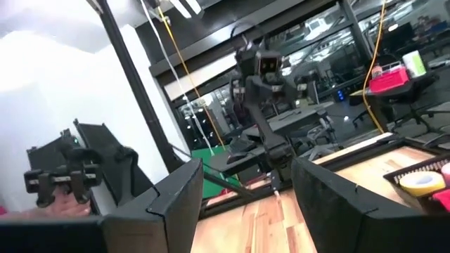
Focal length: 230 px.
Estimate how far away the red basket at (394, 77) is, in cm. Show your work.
Physical size ≈ 19.0 cm
Edges: (385, 71), (391, 88)
Apparent size = √((391 - 385)² + (88 - 71)²) = 18 px
Distance from the camera = focal length × physical size / apparent size = 230 × 19.0 / 18 = 242.8 cm
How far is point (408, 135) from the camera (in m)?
2.988
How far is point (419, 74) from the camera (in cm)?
217.3
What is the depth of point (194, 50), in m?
3.617
